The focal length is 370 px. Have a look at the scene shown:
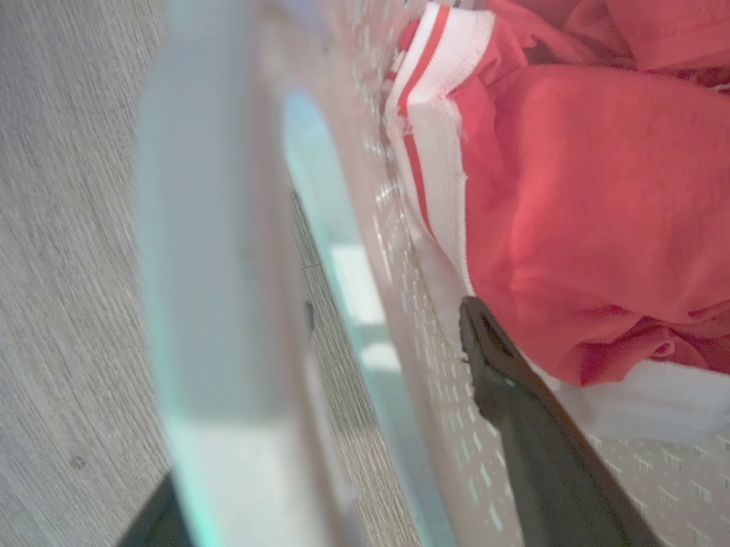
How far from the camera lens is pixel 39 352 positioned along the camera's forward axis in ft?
0.742

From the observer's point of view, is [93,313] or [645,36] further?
[93,313]

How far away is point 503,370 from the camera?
0.077 metres

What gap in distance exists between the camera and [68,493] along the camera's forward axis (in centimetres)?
25.3

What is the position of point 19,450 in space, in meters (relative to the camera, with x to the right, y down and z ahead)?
(-0.219, 0.113, 0.246)

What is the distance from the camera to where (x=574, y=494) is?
5.6 centimetres

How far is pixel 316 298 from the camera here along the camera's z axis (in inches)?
8.18

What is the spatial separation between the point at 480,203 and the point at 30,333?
258 mm

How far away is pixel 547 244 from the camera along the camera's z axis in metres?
0.122

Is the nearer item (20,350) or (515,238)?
(515,238)

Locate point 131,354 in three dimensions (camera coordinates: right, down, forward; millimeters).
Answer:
(-132, 46, 223)

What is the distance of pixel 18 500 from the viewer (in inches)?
10.16

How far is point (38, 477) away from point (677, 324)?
0.371m

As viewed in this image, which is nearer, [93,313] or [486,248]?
[486,248]

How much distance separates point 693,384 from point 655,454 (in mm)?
34

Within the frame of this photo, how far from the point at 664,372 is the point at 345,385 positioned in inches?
6.18

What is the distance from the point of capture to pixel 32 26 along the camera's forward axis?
184mm

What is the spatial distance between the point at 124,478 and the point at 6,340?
4.27 inches

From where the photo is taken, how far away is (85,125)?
19.4cm

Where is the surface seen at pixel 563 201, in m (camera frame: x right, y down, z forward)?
(0.065, -0.024, 0.117)

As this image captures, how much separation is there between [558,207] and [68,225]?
0.783ft

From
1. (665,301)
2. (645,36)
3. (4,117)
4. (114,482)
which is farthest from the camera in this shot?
(114,482)

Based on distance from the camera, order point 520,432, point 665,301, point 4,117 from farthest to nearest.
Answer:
point 4,117, point 665,301, point 520,432
